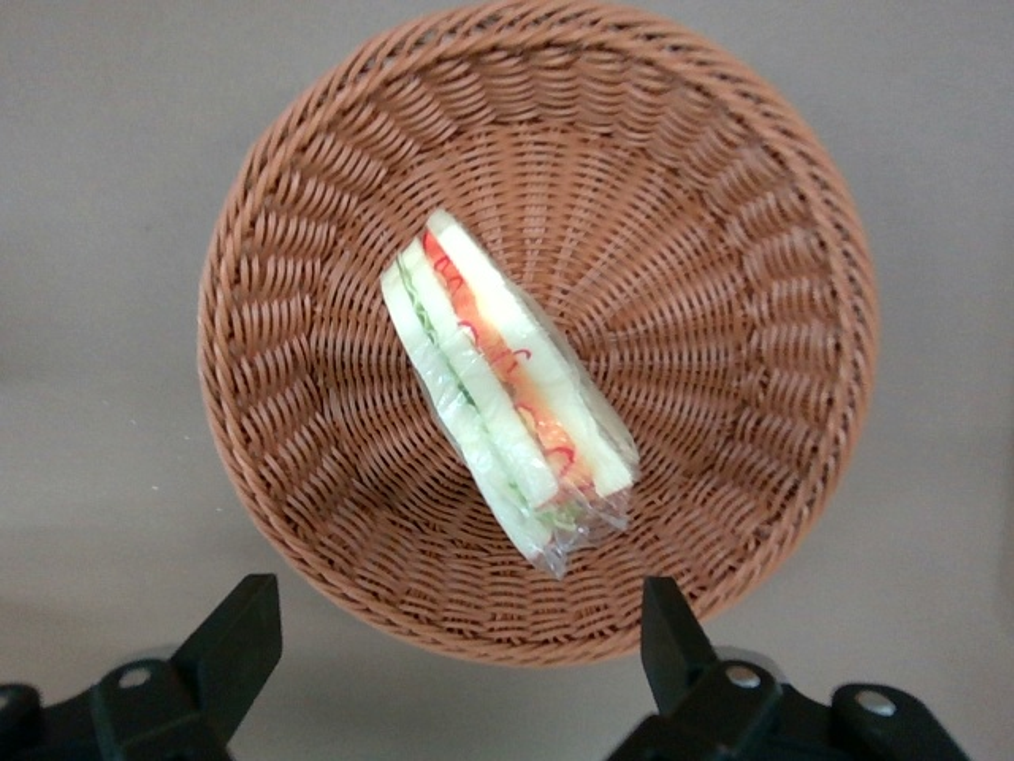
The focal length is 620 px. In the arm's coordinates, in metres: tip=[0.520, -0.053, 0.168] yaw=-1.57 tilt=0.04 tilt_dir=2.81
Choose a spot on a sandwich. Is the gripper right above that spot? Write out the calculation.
Sandwich: pixel (504, 405)
Spot straight below the gripper: (477, 511)
Error right in the image: about 0.009 m
Error up in the image: about 0.033 m
Image right, in the arm's axes = (cos(yaw), sin(yaw)) = (cos(-1.57), sin(-1.57)) = (0.001, -1.000)
Image up, in the arm's axes = (-sin(yaw), cos(yaw)) = (1.000, 0.001)
Move = error right * image right + error up * image up = 0.009 * (0.001, -1.000) + 0.033 * (1.000, 0.001) = (0.033, -0.009) m
Goal = tip + move = (0.520, -0.053) + (0.033, -0.009) = (0.553, -0.062) m
Length of the move = sqrt(0.033^2 + (-0.009)^2) = 0.034 m
Lined up (within 0.02 m)? 0.034 >= 0.02, so no
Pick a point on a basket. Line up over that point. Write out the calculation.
Basket: pixel (317, 206)
Spot straight below the gripper: (477, 511)
Error right in the image: about -0.075 m
Error up in the image: about 0.108 m
Image right, in the arm's axes = (cos(yaw), sin(yaw)) = (cos(-1.57), sin(-1.57)) = (0.001, -1.000)
Image up, in the arm's axes = (-sin(yaw), cos(yaw)) = (1.000, 0.001)
Move = error right * image right + error up * image up = -0.075 * (0.001, -1.000) + 0.108 * (1.000, 0.001) = (0.108, 0.075) m
Goal = tip + move = (0.520, -0.053) + (0.108, 0.075) = (0.628, 0.022) m
Length of the move = sqrt(0.108^2 + 0.075^2) = 0.131 m
Lined up before moving (within 0.02 m)? 0.131 >= 0.02, so no
